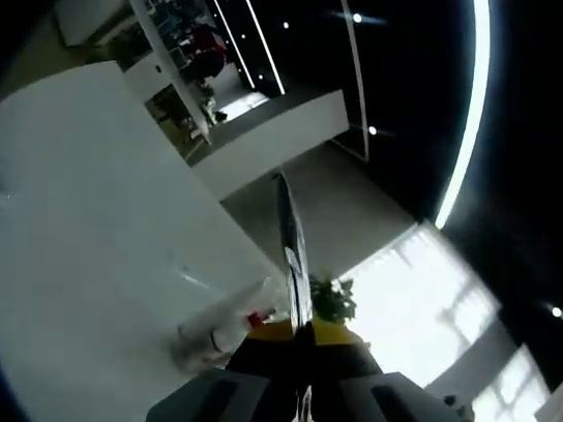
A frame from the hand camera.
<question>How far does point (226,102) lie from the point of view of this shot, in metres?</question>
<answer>~5.68 meters</answer>
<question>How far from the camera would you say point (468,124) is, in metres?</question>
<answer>~1.10 meters</answer>
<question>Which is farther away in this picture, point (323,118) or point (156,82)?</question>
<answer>point (323,118)</answer>
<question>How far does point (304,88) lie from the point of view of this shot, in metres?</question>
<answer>~2.77 meters</answer>
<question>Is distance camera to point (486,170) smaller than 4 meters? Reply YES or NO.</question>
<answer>YES</answer>
